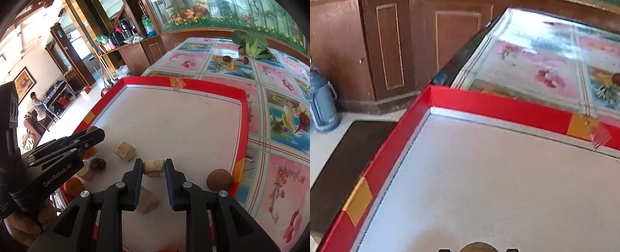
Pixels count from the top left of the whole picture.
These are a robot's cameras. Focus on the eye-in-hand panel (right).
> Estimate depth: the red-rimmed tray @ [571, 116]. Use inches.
8.8 inches
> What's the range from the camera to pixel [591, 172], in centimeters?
20.7 centimeters
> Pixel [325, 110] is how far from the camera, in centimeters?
141.7 centimeters
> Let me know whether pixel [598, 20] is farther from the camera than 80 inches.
no
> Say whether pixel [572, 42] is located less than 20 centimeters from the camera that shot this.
no
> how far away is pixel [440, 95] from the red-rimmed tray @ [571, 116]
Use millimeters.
112 millimeters
